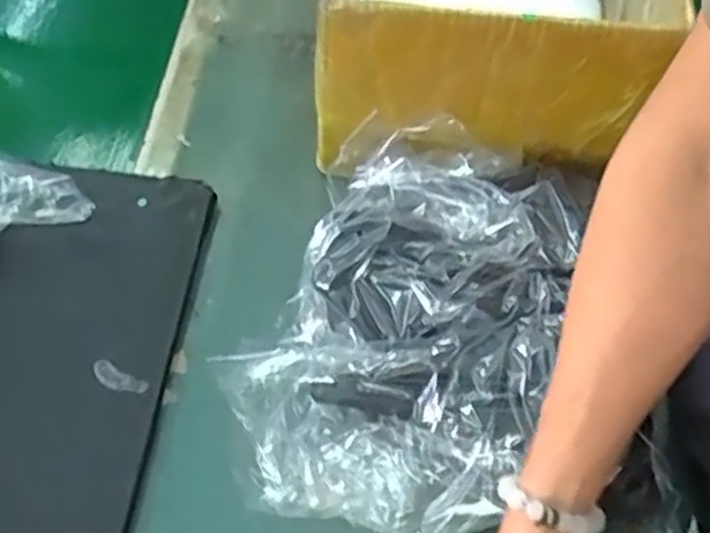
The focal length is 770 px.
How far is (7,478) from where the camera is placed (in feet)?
1.90

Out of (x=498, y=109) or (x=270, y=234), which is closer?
(x=498, y=109)

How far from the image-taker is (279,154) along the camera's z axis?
788 millimetres

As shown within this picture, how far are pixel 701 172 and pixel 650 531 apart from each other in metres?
0.33

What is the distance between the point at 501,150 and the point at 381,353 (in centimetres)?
22.8

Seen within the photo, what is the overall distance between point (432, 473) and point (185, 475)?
192mm

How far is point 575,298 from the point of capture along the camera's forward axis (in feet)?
1.47

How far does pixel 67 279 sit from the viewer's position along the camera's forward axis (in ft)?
2.15

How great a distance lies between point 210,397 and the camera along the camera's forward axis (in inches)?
24.75

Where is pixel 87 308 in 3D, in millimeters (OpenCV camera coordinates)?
(-232, 37, 658)

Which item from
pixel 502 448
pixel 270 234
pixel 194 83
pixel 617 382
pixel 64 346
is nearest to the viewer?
pixel 617 382

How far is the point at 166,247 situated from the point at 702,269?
458mm

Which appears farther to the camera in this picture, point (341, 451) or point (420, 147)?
point (420, 147)

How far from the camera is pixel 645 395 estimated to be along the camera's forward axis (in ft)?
1.45

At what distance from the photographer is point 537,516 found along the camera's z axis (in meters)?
0.44

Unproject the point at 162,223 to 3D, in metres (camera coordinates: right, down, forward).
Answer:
(-0.180, -0.040, 0.712)

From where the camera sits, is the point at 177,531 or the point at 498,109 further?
the point at 498,109

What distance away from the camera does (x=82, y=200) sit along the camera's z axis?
0.71 meters

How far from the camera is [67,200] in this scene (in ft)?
2.34

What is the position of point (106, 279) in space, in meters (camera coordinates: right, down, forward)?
(-0.217, 0.012, 0.666)

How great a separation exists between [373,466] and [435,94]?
12.40 inches

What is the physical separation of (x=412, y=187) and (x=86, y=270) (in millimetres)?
290

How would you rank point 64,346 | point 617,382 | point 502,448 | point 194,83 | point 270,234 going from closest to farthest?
point 617,382, point 502,448, point 64,346, point 270,234, point 194,83
